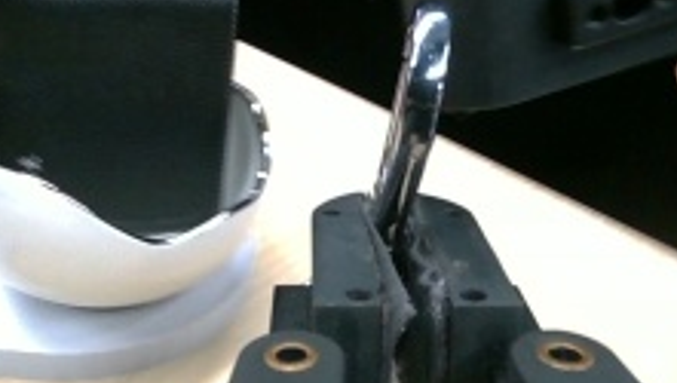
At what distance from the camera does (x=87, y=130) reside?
0.848ft

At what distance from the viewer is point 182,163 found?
28.7cm

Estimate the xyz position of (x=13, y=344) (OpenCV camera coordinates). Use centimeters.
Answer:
(-12.5, 5.9, 25.3)

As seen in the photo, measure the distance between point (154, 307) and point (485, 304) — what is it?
0.231 m

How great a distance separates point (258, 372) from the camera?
0.224 feet

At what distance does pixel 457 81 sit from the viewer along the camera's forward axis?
9.8 cm

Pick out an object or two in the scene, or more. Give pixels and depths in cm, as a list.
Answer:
- black textured block (105, 96): 25.6 cm
- white bowl (93, 240): 22.6 cm
- carabiner (412, 136): 8.7 cm

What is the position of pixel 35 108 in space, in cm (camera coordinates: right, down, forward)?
(-11.2, -3.0, 24.4)

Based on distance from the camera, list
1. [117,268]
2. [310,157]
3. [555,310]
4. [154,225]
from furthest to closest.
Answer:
[310,157], [555,310], [154,225], [117,268]

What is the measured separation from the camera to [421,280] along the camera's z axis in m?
0.091

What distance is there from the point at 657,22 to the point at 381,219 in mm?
49

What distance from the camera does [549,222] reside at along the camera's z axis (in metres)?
0.450

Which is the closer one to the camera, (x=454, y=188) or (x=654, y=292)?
(x=654, y=292)

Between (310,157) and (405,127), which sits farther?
(310,157)

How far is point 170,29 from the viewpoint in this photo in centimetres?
25.8

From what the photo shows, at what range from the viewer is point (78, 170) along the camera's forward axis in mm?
264

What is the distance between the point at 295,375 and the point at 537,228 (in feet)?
1.304

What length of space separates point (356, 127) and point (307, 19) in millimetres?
721
